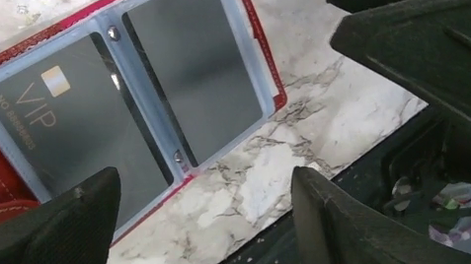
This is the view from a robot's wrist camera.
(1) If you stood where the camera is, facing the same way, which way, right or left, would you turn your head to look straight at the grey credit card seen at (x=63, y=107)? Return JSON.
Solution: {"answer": "left"}
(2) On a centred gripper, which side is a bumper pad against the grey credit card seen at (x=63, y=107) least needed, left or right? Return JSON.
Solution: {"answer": "right"}
